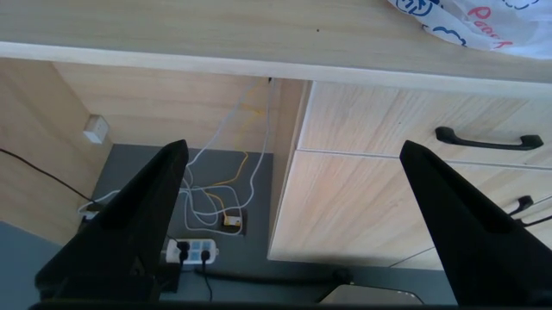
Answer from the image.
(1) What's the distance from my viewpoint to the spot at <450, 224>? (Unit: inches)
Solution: 3.8 inches
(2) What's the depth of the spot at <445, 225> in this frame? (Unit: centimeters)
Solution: 10.0 centimeters
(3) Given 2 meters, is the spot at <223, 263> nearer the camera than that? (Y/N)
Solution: Y
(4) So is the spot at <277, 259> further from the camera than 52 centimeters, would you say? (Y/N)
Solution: Y
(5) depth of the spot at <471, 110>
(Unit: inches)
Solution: 12.5 inches
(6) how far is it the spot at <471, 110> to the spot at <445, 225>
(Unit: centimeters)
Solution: 27.9 centimeters
